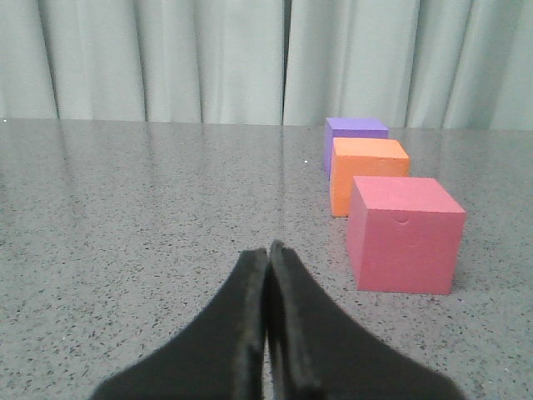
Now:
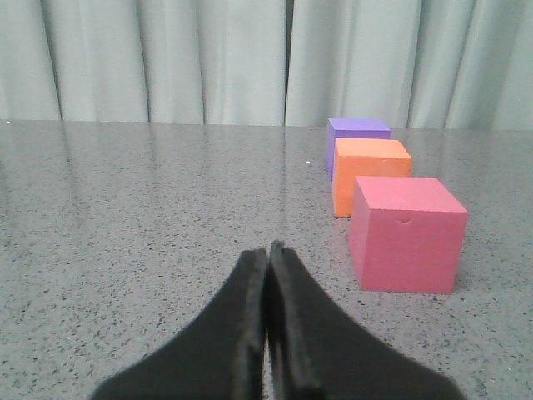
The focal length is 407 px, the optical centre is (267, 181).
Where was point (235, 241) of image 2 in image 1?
[232, 241]
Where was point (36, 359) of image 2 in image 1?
[30, 360]
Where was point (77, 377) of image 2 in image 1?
[71, 378]
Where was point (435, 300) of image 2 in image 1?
[432, 300]
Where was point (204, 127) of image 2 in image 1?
[202, 127]
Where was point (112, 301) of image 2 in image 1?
[107, 301]
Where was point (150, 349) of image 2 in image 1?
[145, 350]
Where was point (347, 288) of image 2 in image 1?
[345, 289]
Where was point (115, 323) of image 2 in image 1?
[110, 324]
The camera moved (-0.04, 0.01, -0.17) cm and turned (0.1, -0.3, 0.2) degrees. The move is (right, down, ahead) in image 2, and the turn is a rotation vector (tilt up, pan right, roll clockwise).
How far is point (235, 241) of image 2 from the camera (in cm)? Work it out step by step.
Same point in image 1: (232, 241)
Lens distortion: small
Without the rotation = (232, 241) rotated by (-0.1, 0.3, -0.2) degrees = (234, 242)
Shift in x = 234 - 235 = -1 px, too small to triangulate
Estimated depth ≈ 34.0 cm
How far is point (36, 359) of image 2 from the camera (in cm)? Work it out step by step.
Same point in image 1: (30, 360)
Lens distortion: small
Without the rotation = (30, 360) rotated by (-0.1, 0.3, -0.2) degrees = (33, 361)
Shift in x = 33 - 36 = -3 px, too small to triangulate
Estimated depth ≈ 22.1 cm
